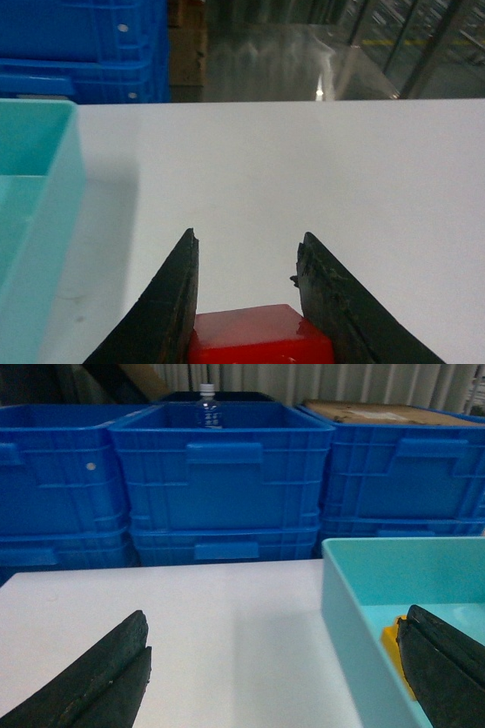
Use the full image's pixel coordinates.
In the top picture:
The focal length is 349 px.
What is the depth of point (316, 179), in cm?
43.6
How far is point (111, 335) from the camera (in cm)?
6.4
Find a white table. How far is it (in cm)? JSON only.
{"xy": [297, 164], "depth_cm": 45.1}
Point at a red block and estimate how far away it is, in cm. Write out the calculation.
Location: (261, 336)
Endpoints: (192, 334), (322, 334)
Span in pixels = 322 − 192 = 130 px
True span ≈ 3.1 cm
Depth = focal length × true span ÷ span in pixels = 349 × 3.1 ÷ 130 = 8.3 cm
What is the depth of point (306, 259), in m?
0.089
